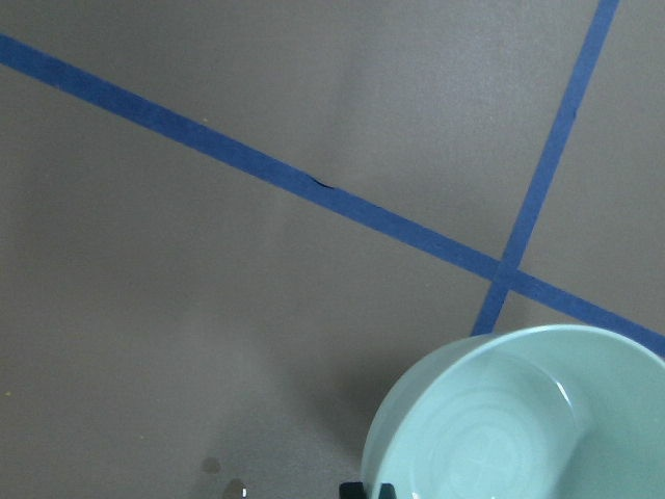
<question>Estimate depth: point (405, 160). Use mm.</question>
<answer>208</answer>
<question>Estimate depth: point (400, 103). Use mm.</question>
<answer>206</answer>
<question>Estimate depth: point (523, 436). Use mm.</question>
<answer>211</answer>
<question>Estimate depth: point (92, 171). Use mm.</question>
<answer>183</answer>
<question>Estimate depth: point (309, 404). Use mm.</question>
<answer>206</answer>
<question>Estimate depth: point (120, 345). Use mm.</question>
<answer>189</answer>
